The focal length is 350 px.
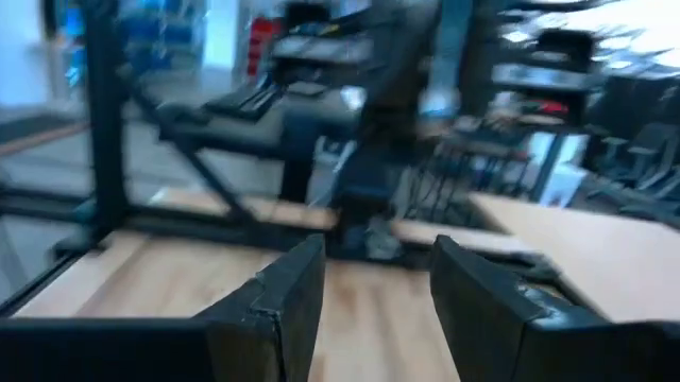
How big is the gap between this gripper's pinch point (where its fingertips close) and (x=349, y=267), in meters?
0.43

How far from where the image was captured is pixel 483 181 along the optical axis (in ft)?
9.32

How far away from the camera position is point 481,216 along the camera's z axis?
0.98 meters

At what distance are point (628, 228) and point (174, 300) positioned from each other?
1.25 metres

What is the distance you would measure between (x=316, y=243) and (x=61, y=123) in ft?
13.61

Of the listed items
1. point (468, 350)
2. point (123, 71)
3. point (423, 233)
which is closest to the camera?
point (468, 350)

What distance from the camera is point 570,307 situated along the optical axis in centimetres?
6.2

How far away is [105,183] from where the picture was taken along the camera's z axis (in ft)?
1.56

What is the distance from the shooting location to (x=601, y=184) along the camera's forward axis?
3.77 meters

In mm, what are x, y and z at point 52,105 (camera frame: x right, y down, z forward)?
(-3054, -913, 3552)

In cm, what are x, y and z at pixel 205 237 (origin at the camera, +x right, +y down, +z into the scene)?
(-21.0, 6.7, 51.9)

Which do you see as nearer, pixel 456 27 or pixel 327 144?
pixel 456 27

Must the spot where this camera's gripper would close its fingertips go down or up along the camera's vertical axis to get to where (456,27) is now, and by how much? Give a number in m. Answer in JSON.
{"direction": "up", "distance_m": 0.097}

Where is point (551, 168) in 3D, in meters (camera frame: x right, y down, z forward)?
(1.618, -0.191, 2.655)

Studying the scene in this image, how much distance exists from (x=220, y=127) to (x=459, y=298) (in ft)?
2.69

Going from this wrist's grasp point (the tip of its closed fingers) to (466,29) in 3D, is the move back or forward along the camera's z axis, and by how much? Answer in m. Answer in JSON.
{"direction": "forward", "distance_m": 0.053}

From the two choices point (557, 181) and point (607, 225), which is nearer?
point (607, 225)

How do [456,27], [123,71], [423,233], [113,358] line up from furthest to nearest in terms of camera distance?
[423,233]
[123,71]
[456,27]
[113,358]

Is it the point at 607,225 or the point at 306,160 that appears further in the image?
the point at 607,225

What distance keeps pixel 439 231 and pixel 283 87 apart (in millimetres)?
572

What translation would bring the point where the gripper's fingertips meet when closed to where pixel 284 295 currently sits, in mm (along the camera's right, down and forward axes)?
(-22, 2, -42)

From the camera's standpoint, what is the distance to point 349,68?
0.649 ft

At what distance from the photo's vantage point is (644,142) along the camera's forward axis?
11.595 feet

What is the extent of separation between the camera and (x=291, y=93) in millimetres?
216

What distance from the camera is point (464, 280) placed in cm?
8.0

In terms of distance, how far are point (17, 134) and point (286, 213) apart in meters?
3.35

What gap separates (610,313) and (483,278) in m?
0.66
